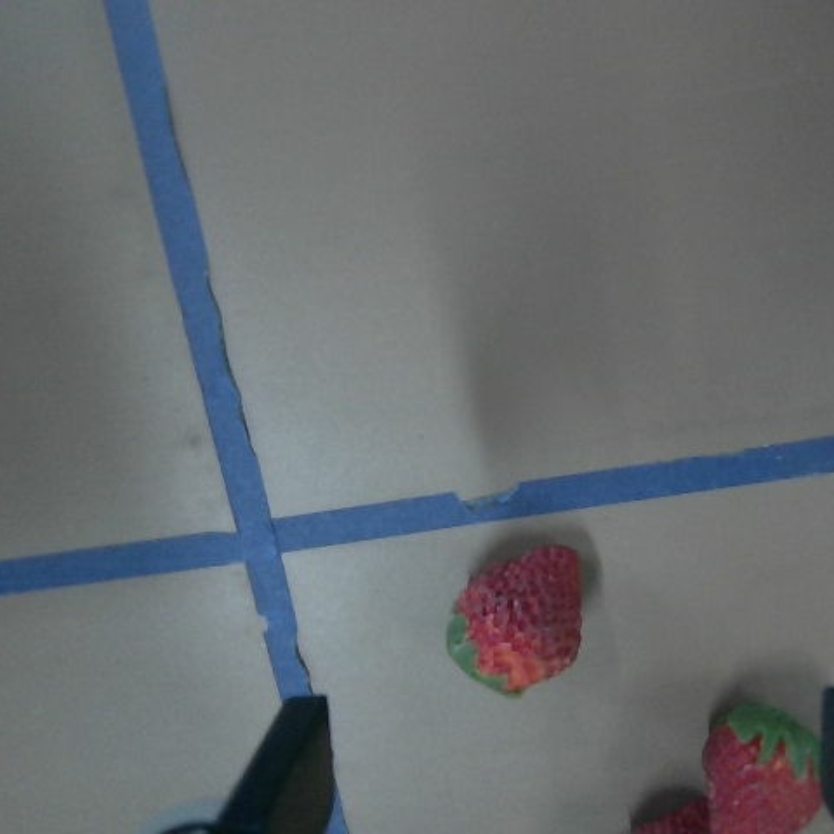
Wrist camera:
Before the grasp: does the strawberry at column 513, row 635 fit within a 0.6 inches grip aperture? no
